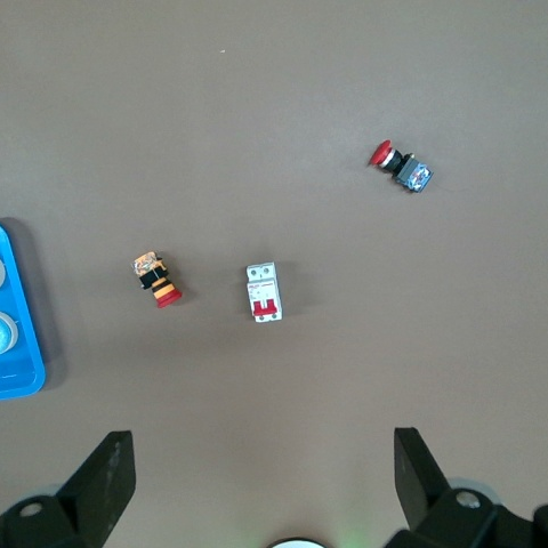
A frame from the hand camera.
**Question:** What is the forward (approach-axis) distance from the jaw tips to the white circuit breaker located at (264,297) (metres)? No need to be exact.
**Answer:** 0.42 metres

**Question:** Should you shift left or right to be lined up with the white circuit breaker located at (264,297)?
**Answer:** Left

